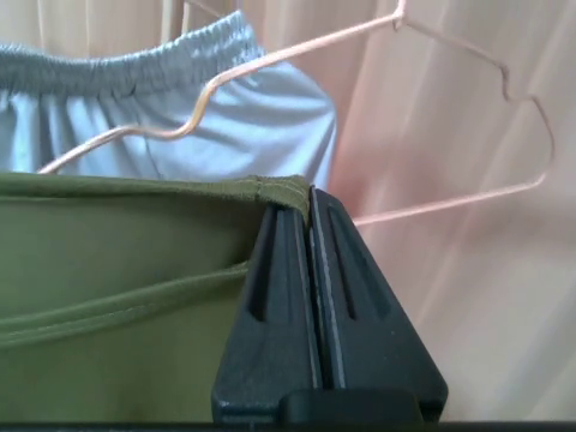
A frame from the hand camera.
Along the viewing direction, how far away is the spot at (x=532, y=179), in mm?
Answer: Roughly 412mm.
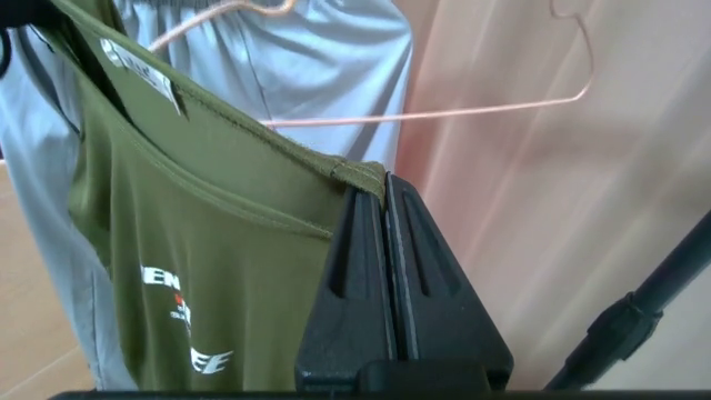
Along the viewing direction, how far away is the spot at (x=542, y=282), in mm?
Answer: Roughly 562mm.
